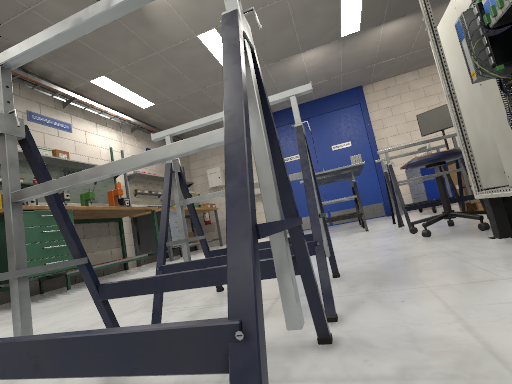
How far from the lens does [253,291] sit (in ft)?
0.86

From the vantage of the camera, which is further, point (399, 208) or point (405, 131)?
point (405, 131)

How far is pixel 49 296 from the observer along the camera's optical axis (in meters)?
2.75

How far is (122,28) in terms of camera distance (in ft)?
10.53

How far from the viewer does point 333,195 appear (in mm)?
5951

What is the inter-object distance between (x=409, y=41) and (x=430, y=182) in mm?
2409

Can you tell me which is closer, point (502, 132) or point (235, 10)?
point (235, 10)

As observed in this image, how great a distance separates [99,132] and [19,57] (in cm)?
441.1

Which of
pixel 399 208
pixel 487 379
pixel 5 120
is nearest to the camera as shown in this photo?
pixel 487 379

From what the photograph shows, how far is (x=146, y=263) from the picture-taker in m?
4.91

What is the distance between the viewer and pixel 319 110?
614.1cm

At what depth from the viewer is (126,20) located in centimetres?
310.8

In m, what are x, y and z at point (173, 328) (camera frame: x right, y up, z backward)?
(-0.080, -0.133, -0.269)

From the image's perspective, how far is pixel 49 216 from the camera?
271.0cm

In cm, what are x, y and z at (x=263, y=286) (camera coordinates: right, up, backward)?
(3.8, -47.9, -140.3)

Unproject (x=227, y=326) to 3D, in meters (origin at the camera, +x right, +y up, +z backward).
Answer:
(-0.026, -0.123, -0.252)

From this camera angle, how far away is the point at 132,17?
10.113 ft

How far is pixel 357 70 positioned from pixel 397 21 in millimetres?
1236

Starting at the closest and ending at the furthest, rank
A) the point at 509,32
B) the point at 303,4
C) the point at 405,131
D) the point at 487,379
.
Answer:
the point at 487,379
the point at 509,32
the point at 303,4
the point at 405,131

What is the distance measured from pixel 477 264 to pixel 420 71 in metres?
5.87

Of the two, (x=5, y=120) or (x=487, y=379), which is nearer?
(x=487, y=379)

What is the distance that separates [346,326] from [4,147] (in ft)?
3.13

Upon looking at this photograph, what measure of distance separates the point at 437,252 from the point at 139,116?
5.45 metres
